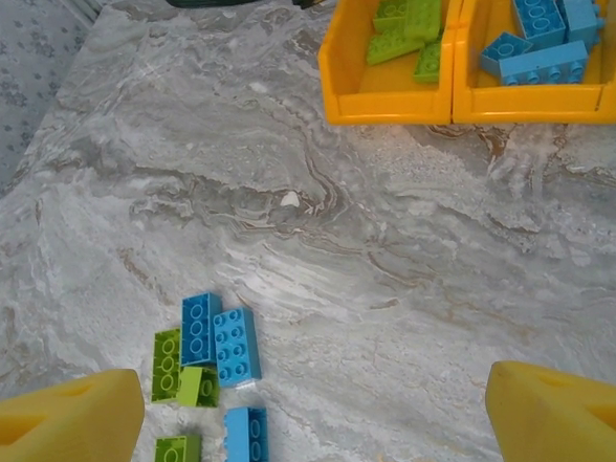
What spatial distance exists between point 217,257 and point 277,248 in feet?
0.228

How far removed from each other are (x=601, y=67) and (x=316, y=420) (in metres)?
0.373

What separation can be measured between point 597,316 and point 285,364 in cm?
23.8

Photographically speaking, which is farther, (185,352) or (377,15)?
(377,15)

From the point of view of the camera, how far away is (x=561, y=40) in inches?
14.00

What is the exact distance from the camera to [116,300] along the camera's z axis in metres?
0.459

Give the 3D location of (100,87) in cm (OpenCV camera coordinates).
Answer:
(-34.2, -23.6, 66.8)

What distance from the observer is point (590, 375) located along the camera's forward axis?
0.267 meters

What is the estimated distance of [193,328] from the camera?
0.379 metres

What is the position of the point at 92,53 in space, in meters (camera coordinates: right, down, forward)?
(-0.385, -0.317, 0.726)

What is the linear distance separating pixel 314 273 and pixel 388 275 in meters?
0.068

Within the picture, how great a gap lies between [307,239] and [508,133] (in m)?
0.204

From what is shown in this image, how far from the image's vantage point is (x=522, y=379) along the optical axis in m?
0.079

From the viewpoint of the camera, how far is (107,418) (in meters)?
0.080

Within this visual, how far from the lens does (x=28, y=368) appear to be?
470 millimetres

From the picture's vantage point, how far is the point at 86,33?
2.726 ft

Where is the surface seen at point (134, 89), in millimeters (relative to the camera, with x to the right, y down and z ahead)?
(-266, -217, 624)

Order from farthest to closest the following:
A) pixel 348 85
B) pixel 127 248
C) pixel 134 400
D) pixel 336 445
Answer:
pixel 127 248, pixel 348 85, pixel 336 445, pixel 134 400

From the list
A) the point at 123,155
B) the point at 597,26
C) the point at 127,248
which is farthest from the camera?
the point at 123,155

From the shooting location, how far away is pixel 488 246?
326 millimetres

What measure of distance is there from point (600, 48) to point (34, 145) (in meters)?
0.779

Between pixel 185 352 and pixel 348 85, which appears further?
pixel 348 85

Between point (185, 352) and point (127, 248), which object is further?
point (127, 248)
